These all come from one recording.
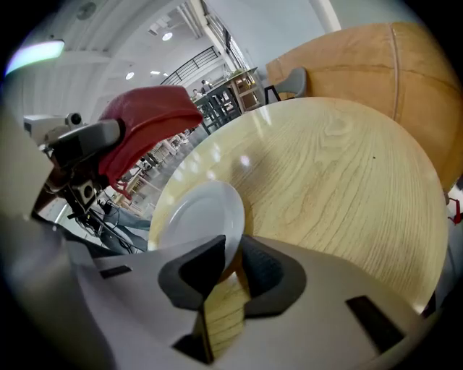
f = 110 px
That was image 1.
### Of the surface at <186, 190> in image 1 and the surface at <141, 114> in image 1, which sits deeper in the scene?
The surface at <186, 190> in image 1.

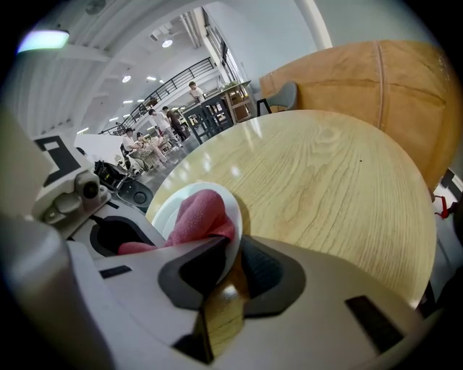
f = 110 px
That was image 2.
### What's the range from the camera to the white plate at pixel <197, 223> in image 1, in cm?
Approximately 14.4 centimeters.

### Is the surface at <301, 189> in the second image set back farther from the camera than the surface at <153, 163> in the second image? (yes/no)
No.

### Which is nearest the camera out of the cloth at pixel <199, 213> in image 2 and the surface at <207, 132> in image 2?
The cloth at pixel <199, 213> in image 2.

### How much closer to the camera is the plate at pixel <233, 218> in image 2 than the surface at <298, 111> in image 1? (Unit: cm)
10.6 centimeters.

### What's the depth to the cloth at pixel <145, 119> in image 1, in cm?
Approximately 8.3 centimeters.

